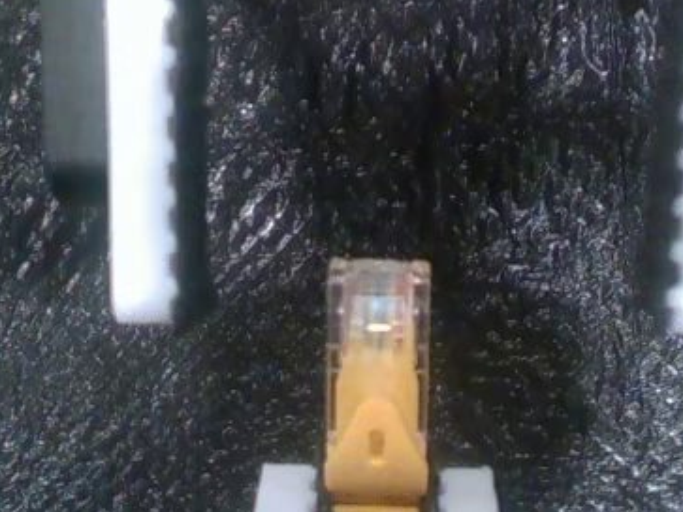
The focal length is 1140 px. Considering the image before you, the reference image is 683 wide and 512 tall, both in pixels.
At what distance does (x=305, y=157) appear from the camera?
1.343ft

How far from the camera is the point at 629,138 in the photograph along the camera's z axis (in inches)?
15.44

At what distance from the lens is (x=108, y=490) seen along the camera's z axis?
0.409 metres

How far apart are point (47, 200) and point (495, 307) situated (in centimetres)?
16.6

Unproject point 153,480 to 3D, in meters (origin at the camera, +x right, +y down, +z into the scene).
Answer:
(-0.066, 0.079, 0.407)

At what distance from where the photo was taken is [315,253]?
0.407 meters

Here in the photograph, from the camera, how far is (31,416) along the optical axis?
0.417m

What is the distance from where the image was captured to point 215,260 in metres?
0.412

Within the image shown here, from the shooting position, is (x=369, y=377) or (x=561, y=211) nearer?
(x=369, y=377)

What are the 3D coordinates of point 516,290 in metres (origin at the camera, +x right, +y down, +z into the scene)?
(0.061, 0.012, 0.398)

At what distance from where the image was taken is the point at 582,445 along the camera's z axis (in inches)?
15.41

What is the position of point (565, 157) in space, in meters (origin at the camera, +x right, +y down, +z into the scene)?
(0.078, -0.035, 0.397)

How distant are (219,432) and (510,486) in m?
0.103

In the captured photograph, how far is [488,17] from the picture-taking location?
40.1cm

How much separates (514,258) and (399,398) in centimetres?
27.6

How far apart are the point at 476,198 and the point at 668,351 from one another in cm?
8.4

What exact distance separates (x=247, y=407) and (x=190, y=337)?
3.2 cm

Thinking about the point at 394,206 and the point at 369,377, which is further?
the point at 394,206

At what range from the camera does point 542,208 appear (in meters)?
0.398

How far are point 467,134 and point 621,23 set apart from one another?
0.214 ft
